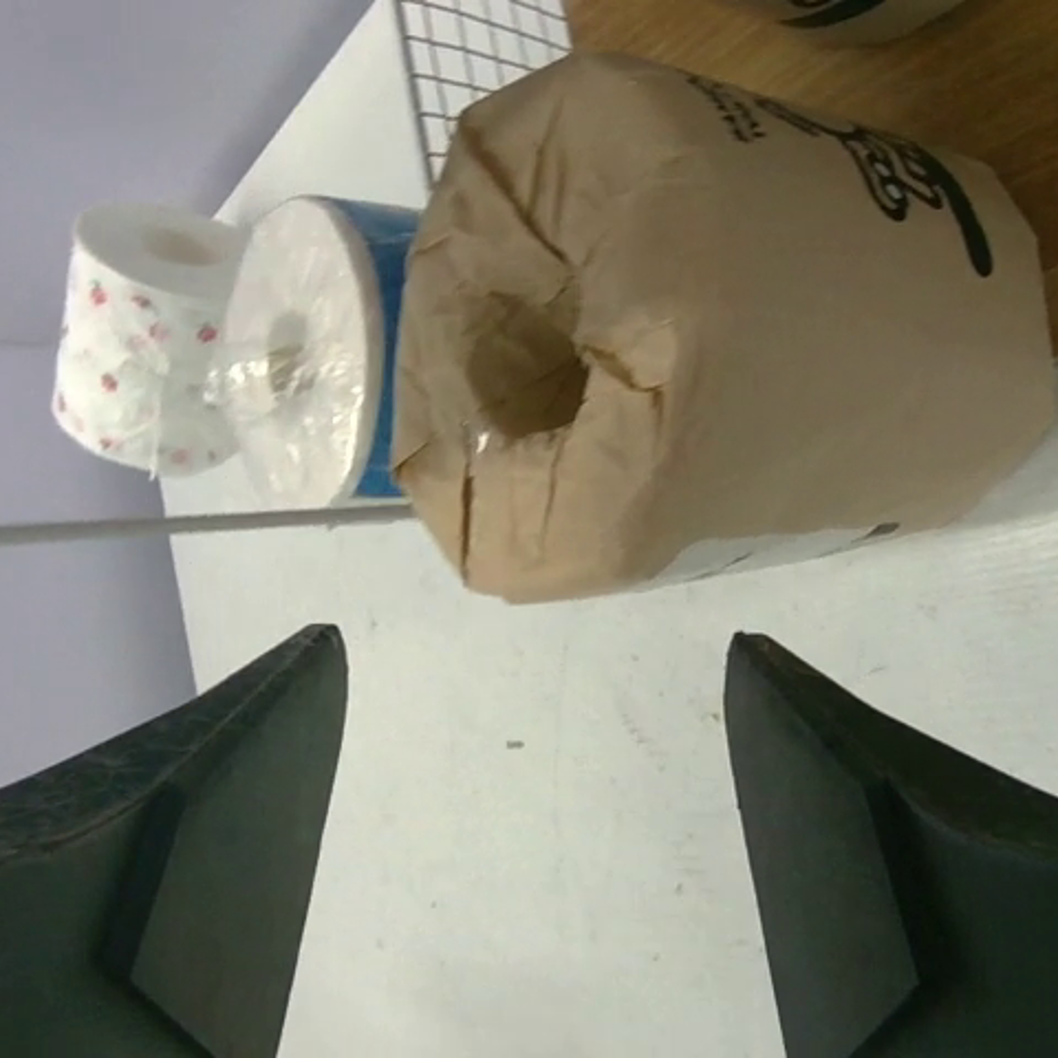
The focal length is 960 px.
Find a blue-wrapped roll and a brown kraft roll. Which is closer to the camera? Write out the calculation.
Blue-wrapped roll: at (314, 353), depth ≈ 30.4 cm
Brown kraft roll: at (728, 331), depth ≈ 15.2 cm
Depths: 15.2 < 30.4
Answer: brown kraft roll
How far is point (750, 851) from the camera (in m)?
0.13
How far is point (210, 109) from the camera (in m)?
0.52
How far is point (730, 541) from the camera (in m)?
0.18
